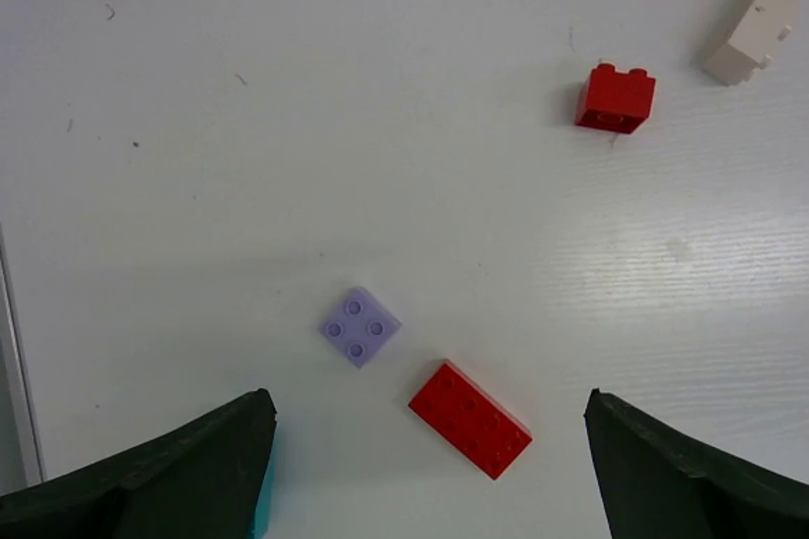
Input: Which way, right or left, would the red brick near (x=470, y=419) travel in the picture if someone kicked it straight at the white brick near (x=748, y=39)?
Output: right
Input: Claim one: the red brick near (x=470, y=419) sits left of the white brick near (x=748, y=39). Claim two: the red brick near (x=470, y=419) sits right of the white brick near (x=748, y=39). Which claim is false, the first claim or the second claim?
Output: the second claim
